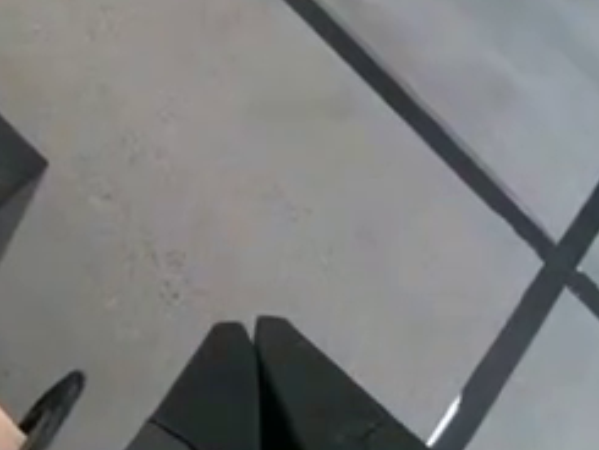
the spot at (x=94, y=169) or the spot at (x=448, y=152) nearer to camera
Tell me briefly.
The spot at (x=94, y=169), I think.
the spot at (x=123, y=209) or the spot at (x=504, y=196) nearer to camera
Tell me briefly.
The spot at (x=123, y=209), I think.
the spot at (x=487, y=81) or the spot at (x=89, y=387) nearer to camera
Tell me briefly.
The spot at (x=89, y=387), I think.
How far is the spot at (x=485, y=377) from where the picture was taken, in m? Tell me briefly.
1.79 metres.
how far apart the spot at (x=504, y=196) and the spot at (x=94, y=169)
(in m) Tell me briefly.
approx 1.03 metres
